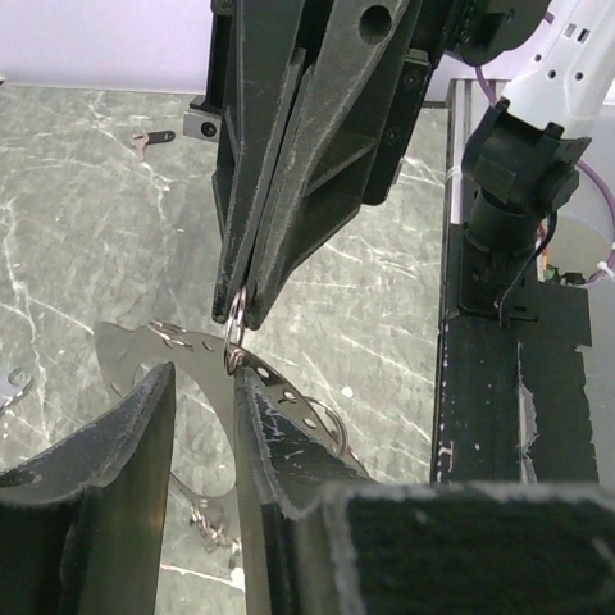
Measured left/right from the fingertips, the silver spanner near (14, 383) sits 0.196m left.
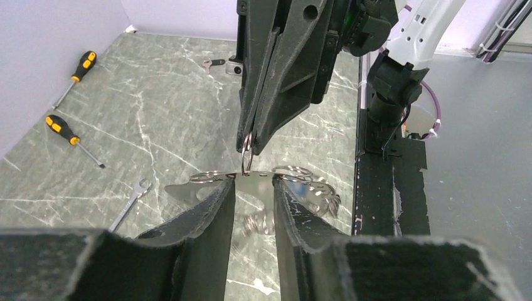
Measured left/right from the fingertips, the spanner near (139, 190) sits 0.224m left.
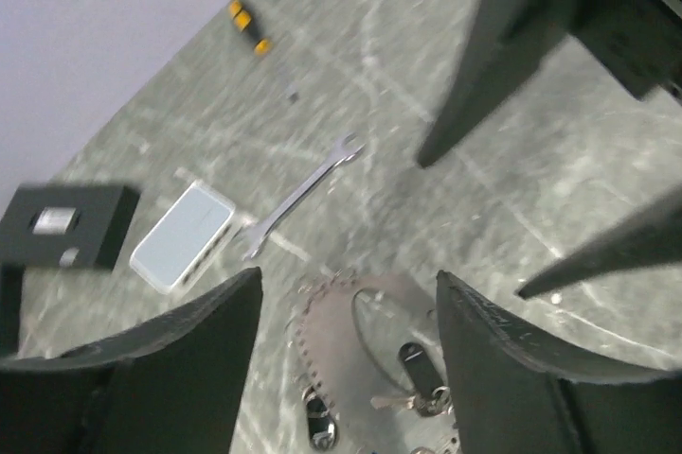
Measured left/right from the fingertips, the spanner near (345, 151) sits 0.017m left.
